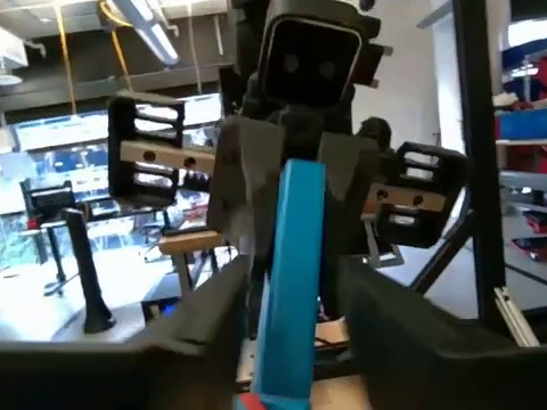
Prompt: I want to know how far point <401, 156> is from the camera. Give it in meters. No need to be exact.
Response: ~0.20 m

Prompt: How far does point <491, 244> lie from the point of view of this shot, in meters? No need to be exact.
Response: ~0.60 m

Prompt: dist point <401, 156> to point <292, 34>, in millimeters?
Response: ~84 mm

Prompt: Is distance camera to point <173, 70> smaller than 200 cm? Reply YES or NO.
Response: NO

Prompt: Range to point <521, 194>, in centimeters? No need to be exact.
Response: ~346 cm

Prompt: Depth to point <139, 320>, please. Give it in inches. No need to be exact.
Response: ~113 in

